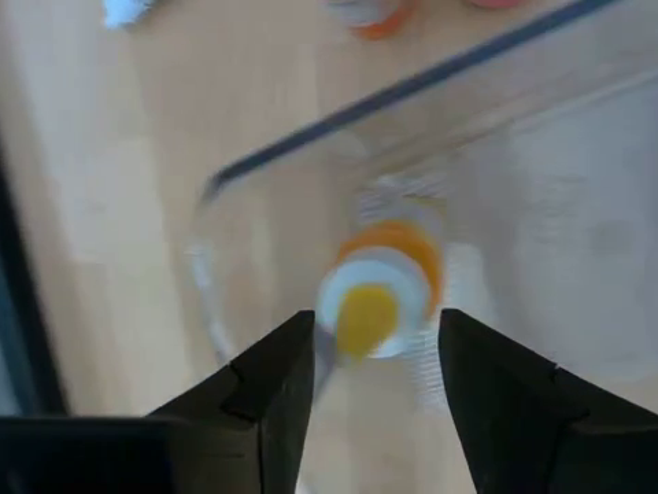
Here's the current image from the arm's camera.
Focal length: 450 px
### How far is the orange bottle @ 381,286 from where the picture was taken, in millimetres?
approx. 110 mm

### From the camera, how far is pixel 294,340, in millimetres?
approx. 84 mm

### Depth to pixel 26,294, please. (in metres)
approx. 0.274 m

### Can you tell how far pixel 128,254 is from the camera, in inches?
approx. 10.0 in

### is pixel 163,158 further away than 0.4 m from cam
no

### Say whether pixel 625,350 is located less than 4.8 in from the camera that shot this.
no

